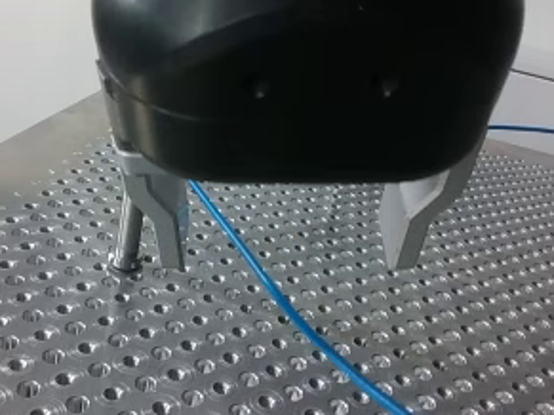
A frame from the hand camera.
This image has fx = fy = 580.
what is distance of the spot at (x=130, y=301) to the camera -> 27.8 cm
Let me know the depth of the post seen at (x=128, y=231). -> 29.3 cm
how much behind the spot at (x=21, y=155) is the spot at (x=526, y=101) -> 74.1 cm
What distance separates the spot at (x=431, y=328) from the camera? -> 32.2 cm
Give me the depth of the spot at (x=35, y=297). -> 26.3 cm
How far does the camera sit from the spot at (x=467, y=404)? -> 27.1 cm
